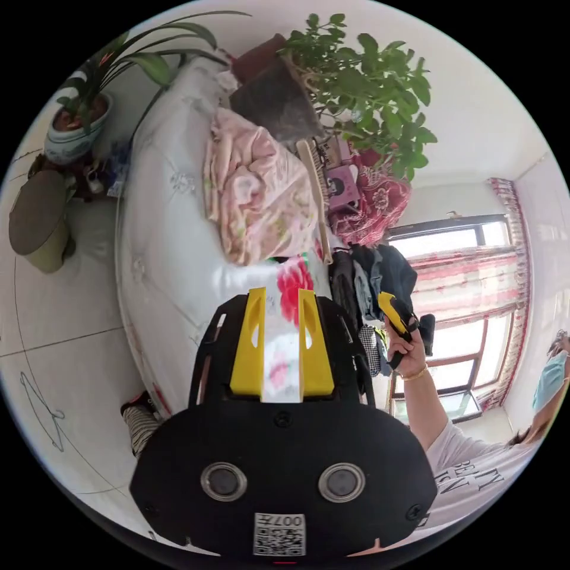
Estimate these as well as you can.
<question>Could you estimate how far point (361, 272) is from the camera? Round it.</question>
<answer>approximately 62 cm</answer>
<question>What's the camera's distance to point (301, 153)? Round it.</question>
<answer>approximately 41 cm</answer>
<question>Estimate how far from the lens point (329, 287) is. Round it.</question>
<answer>approximately 66 cm</answer>
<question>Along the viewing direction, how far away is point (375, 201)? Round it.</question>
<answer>approximately 76 cm</answer>
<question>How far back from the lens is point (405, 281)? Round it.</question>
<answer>approximately 60 cm</answer>
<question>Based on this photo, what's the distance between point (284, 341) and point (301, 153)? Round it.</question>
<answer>approximately 53 cm</answer>
